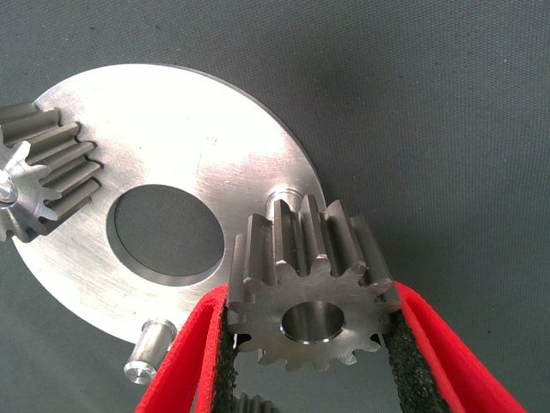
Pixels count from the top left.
> If a sheet were pulled sideways across the picture so it covered the silver disc before the gear, which side would it come from, right or left?
(A) left
(B) right
(A)
> With pixel x growing to the right, is the x of the silver disc minus the x of the gear negative or positive?
(A) negative
(B) positive
(A)
> Scrolling through this picture from its upper end, which of the silver disc or the gear do you come across first?
(A) the silver disc
(B) the gear
(A)
> Suppose the wrist-camera picture is spun 180 degrees. Of the gear or the silver disc, which ends up closer to the image's top?
(A) the gear
(B) the silver disc
(A)
